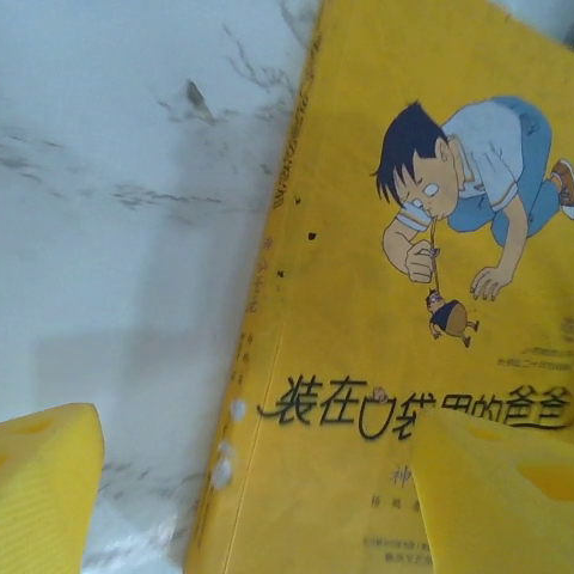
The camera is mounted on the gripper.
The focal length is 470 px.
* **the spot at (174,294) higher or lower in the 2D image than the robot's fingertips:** higher
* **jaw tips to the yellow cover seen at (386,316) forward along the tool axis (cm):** 6
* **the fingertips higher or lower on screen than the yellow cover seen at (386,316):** lower
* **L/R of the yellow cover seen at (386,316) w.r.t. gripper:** right
